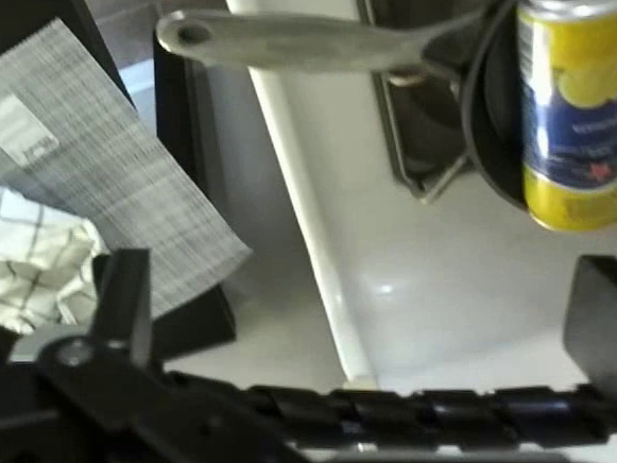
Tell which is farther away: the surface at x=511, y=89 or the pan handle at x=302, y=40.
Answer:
the surface at x=511, y=89
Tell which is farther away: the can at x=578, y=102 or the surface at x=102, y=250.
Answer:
the surface at x=102, y=250
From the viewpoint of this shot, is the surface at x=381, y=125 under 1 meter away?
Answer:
yes
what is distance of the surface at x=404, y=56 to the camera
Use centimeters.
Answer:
38.6 centimeters
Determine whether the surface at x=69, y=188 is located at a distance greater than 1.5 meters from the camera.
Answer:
no
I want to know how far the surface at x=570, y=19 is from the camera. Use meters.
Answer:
0.376 meters
